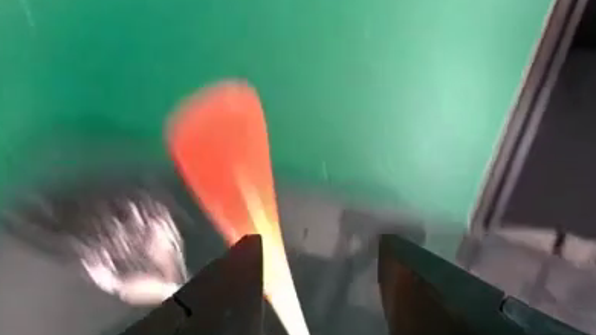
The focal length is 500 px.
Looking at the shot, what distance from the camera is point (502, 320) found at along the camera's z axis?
0.068 m

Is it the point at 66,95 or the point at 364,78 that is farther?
the point at 364,78

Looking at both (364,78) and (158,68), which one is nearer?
(158,68)

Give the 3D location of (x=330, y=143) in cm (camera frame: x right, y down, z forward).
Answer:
(1.3, -1.0, 20.0)

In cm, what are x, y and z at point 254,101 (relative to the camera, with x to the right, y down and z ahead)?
(-1.6, -2.4, 17.8)

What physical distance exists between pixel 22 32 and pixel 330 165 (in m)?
0.120

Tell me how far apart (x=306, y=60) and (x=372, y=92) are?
0.114 feet

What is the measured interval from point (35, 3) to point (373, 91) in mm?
126

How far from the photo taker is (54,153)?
0.486 feet

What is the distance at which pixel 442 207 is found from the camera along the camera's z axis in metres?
0.245

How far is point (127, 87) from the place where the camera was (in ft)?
0.506

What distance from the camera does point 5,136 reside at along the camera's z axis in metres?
0.140

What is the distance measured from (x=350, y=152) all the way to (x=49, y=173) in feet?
0.375

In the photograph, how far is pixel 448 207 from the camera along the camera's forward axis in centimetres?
24.7

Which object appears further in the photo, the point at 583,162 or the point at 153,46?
the point at 583,162

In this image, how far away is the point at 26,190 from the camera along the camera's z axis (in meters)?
0.147

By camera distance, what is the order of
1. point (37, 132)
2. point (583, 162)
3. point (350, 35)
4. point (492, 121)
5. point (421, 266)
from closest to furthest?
point (421, 266), point (37, 132), point (350, 35), point (492, 121), point (583, 162)

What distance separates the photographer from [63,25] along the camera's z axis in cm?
14.0

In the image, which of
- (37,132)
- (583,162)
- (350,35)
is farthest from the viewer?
(583,162)

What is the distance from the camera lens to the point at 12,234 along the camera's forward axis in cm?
14.6

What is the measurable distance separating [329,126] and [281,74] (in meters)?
0.031

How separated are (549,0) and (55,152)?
227mm

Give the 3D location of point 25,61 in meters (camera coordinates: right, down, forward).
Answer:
(-0.078, -0.030, 0.138)
